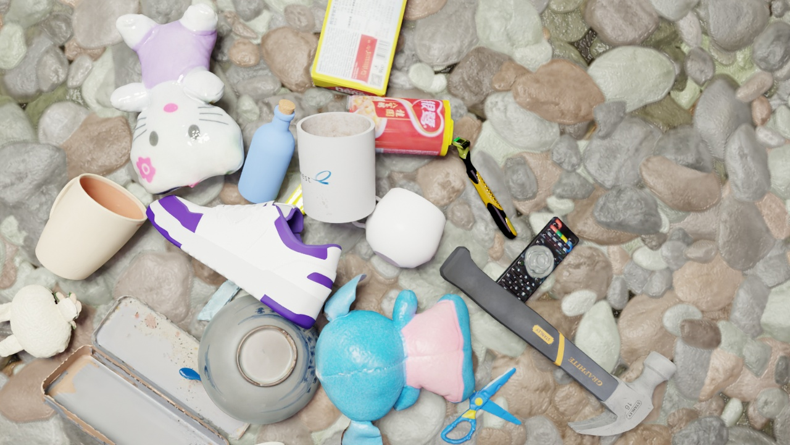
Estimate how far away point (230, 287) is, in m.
0.680
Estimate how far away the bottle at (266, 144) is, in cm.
64.5
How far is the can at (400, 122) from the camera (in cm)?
68.0
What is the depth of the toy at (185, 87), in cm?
66.0
